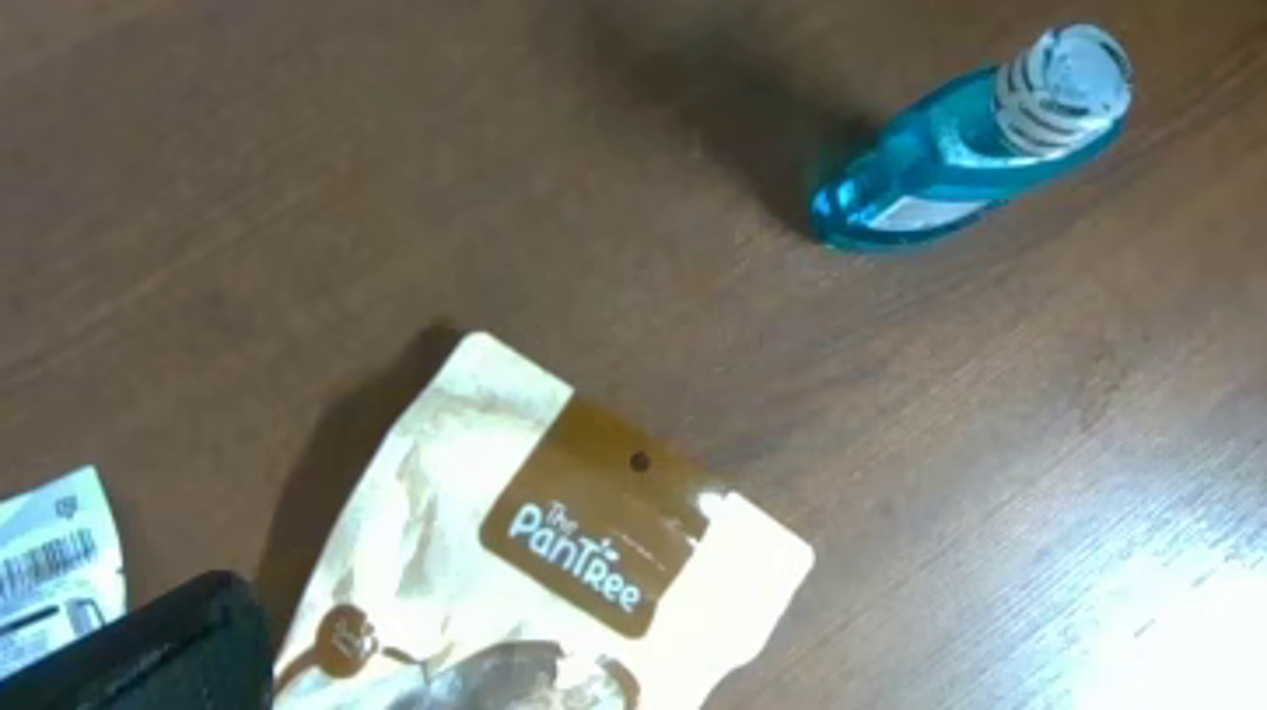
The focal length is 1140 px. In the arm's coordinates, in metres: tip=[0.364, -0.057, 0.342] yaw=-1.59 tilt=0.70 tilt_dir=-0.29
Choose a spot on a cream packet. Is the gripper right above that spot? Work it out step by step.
Cream packet: pixel (551, 582)
Where the gripper would land: (611, 531)
Gap right in the picture ≈ -0.020 m
Gap up in the picture ≈ -0.017 m
Picture right, in the arm's axes = (cos(yaw), sin(yaw)) = (cos(-1.59), sin(-1.59)) = (-0.019, -1.000)
Picture up, in the arm's axes = (-sin(yaw), cos(yaw)) = (1.000, -0.019)
Move = gap right × picture right + gap up × picture up = -0.020 × (-0.019, -1.000) + (-0.017) × (1.000, -0.019) = (-0.017, 0.020) m
Goal = tip + move = (0.364, -0.057) + (-0.017, 0.020) = (0.347, -0.037) m
Distance to move = √((-0.017)² + 0.020²) = 0.026 m
Lined up (within 0.02 m)? 0.026 ≥ 0.02, so no
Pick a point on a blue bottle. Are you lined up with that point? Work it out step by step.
Blue bottle: pixel (1016, 120)
Where the gripper would land: (611, 531)
Gap right in the picture ≈ 0.104 m
Gap up in the picture ≈ 0.119 m
Picture right, in the arm's axes = (cos(yaw), sin(yaw)) = (cos(-1.59), sin(-1.59)) = (-0.019, -1.000)
Picture up, in the arm's axes = (-sin(yaw), cos(yaw)) = (1.000, -0.019)
Move = gap right × picture right + gap up × picture up = 0.104 × (-0.019, -1.000) + 0.119 × (1.000, -0.019) = (0.117, -0.106) m
Goal = tip + move = (0.364, -0.057) + (0.117, -0.106) = (0.481, -0.163) m
Distance to move = √(0.117² + (-0.106)²) = 0.158 m
Lined up (within 0.02 m)? 0.158 ≥ 0.02, so no
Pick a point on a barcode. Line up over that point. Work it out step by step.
Barcode: pixel (68, 554)
Where the gripper would land: (611, 531)
Gap right in the picture ≈ -0.178 m
Gap up in the picture ≈ -0.010 m
Picture right, in the arm's axes = (cos(yaw), sin(yaw)) = (cos(-1.59), sin(-1.59)) = (-0.019, -1.000)
Picture up, in the arm's axes = (-sin(yaw), cos(yaw)) = (1.000, -0.019)
Move = gap right × picture right + gap up × picture up = -0.178 × (-0.019, -1.000) + (-0.010) × (1.000, -0.019) = (-0.007, 0.178) m
Goal = tip + move = (0.364, -0.057) + (-0.007, 0.178) = (0.357, 0.121) m
Distance to move = √((-0.007)² + 0.178²) = 0.178 m
Lined up before moving (within 0.02 m)? 0.178 ≥ 0.02, so no
